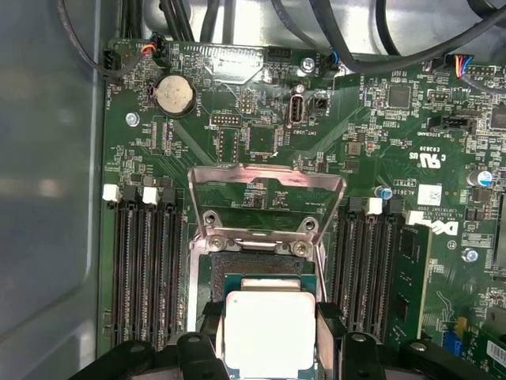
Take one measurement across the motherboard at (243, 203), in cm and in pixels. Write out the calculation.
True size ≈ 22.2 cm
Opposite edges: (103, 195), (500, 219)
Apparent size = √((500 - 103)² + (219 - 195)²) = 398 px
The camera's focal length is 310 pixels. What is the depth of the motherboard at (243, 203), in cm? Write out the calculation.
Depth = focal length × true size / apparent size = 310 × 22.2 / 398 = 17.3 cm
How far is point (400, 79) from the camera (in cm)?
17.5
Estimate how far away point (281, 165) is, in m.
0.178
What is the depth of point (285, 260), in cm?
17.5
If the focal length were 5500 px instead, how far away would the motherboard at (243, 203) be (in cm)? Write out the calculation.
Depth = focal length × true size / apparent size = 5500 × 22.2 / 398 = 306.8 cm
